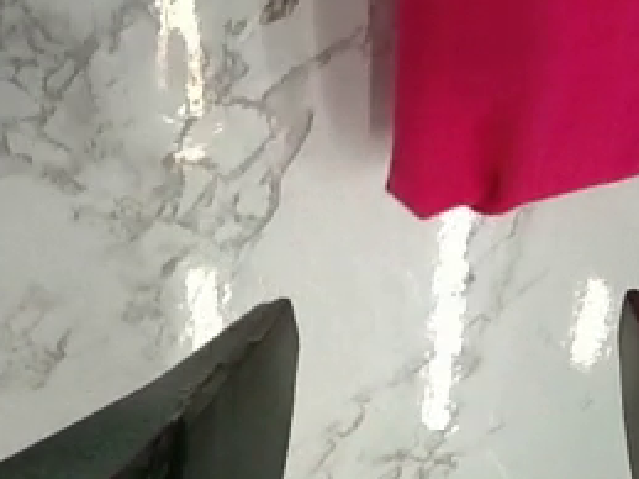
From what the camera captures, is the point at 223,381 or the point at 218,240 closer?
the point at 223,381

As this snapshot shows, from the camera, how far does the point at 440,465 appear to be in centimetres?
29.1

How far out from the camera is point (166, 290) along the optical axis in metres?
0.206

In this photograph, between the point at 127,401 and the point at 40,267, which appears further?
the point at 40,267

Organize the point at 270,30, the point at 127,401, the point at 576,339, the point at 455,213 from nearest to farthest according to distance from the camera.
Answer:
the point at 127,401 → the point at 270,30 → the point at 455,213 → the point at 576,339

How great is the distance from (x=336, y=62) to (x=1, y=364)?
8.7cm

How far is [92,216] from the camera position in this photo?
0.614 feet

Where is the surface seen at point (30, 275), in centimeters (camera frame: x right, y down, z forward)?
(-5.3, 0.6, 19.0)

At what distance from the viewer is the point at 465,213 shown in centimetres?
23.2

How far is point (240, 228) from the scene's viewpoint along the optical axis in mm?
204

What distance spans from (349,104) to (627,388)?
86 mm

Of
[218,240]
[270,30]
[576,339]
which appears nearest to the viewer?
[270,30]

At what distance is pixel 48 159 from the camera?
6.95 inches

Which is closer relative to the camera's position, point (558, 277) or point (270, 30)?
point (270, 30)

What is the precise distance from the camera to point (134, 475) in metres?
0.086

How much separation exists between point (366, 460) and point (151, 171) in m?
0.120

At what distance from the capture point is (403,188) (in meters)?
0.199

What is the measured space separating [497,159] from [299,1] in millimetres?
51

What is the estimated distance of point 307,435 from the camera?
25.4cm

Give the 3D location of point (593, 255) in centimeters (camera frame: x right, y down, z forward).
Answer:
(7.7, 0.5, 26.5)

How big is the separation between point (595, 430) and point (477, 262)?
11.2 cm

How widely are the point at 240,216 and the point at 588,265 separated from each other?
0.112 metres

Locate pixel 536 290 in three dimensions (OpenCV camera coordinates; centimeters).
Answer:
(6.0, 1.4, 26.3)
